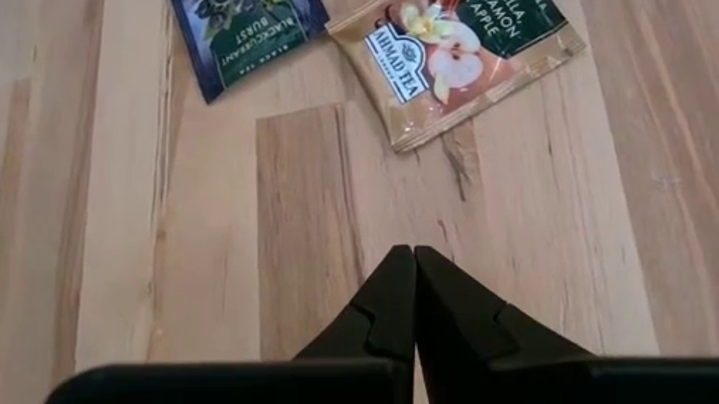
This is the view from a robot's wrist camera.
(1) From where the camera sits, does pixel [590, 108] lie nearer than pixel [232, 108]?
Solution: Yes
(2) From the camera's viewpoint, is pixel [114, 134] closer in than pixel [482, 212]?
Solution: No
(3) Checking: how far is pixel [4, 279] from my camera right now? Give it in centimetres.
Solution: The camera is 22.3 centimetres from pixel [4, 279].
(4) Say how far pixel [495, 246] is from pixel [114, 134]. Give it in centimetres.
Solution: Somewhere around 17.8 centimetres.
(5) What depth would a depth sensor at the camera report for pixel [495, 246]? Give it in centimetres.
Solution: Close to 15.5 centimetres.
